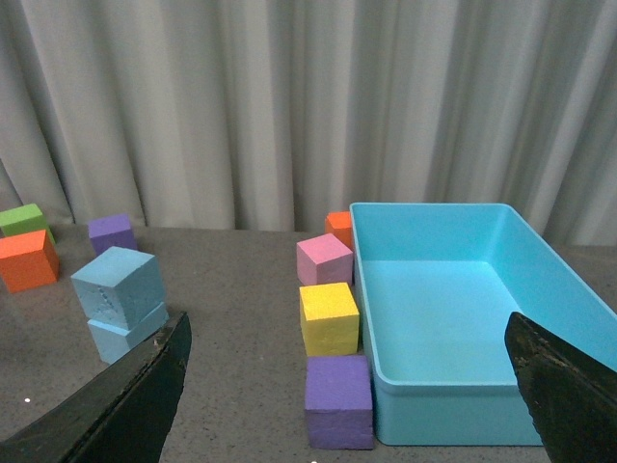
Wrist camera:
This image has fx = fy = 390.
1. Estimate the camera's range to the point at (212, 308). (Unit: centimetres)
Somewhere near 53.1 centimetres.
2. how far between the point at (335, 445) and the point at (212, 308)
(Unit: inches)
Straight line: 10.1 inches.
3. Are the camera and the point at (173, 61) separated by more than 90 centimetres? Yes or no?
no
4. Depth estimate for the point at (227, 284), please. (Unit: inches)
I'd estimate 22.7 inches.
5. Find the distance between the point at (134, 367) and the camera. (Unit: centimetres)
The depth is 7.7 centimetres.
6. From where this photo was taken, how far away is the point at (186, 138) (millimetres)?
About 632 millimetres.
